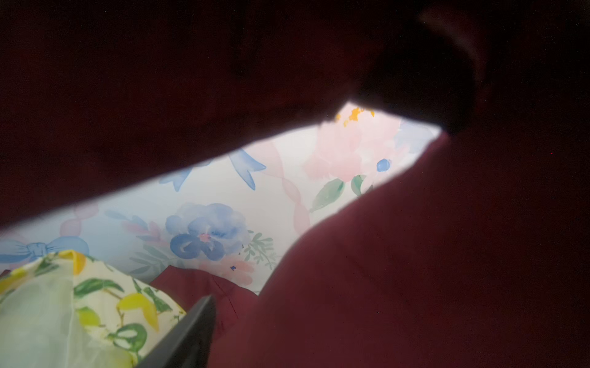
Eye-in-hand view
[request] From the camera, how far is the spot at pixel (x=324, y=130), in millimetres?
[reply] 359 mm
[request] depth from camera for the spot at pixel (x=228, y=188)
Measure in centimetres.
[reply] 37.4 cm
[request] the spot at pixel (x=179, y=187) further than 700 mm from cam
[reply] no
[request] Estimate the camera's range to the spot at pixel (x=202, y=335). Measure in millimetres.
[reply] 81 mm
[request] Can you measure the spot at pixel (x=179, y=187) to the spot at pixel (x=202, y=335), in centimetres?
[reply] 32.0 cm
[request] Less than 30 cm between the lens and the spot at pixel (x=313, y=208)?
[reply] no
